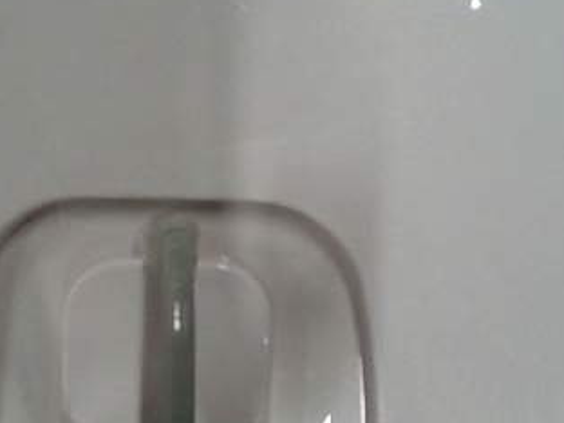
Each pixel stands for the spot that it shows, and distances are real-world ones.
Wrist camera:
Q: How long would a straight line from pixel (152, 98) to pixel (235, 328) be?
A: 5.5 centimeters
Q: Is pixel (425, 129) less than 40 centimeters away from where the picture was taken?
A: Yes
Q: How far does pixel (235, 328) lie from the point of view of this shot?
A: 16.0 centimeters
Q: What's the distance to pixel (319, 53) from the camera position?
A: 15.5 centimeters
